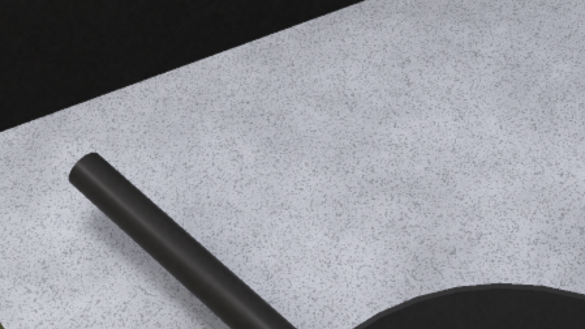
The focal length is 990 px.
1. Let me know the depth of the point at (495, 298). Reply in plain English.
Seen from the camera, the point at (495, 298) lies at a depth of 19.3 inches.
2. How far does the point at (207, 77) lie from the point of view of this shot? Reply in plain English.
The z-distance from the camera to the point at (207, 77) is 26.2 inches.
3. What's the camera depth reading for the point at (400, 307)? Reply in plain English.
In this image, the depth of the point at (400, 307) is roughly 19.2 inches.
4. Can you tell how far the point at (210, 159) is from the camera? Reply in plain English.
The estimated depth of the point at (210, 159) from the camera is 24.4 inches.
